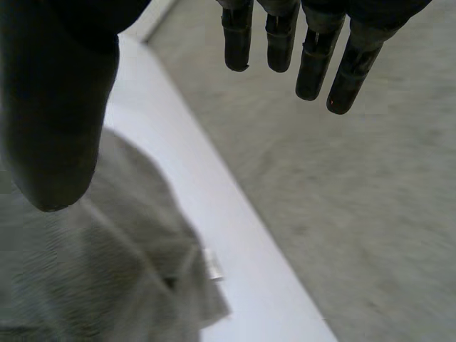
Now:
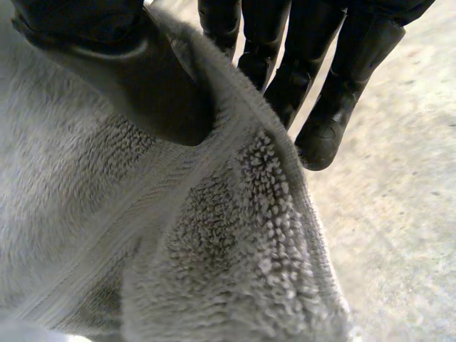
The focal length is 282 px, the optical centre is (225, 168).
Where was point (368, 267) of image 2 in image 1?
[442, 292]
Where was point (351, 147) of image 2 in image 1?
[431, 140]
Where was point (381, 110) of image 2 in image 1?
out of view
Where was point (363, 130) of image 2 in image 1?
[450, 119]
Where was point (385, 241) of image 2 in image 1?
out of view
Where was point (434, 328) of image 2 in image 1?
out of view
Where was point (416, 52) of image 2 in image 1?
out of view
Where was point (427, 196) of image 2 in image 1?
out of view
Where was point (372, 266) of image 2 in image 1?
[449, 292]
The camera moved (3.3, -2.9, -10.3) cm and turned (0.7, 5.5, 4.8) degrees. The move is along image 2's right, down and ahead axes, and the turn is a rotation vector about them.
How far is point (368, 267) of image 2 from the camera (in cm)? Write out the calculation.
Match in image 1: (442, 292)
Lens distortion: small
Without the rotation = (442, 292) rotated by (-0.7, -5.5, -4.8) degrees = (412, 271)
Shift in x = 412 − 368 = 44 px
Pixels from centre = 412 − 225 = 187 px
Depth = (focal length × move right − pixels from centre × move ahead) / shift = (282 × 3.3 − 187 × (-10.3)) / 44 = (930.6 − (-1926.1)) / 44 = 2856.7 / 44 = 64.9 cm
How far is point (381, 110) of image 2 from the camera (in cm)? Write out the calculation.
Match in image 1: out of view, so can't triangulate
Depth by eye ≈ 63.8 cm
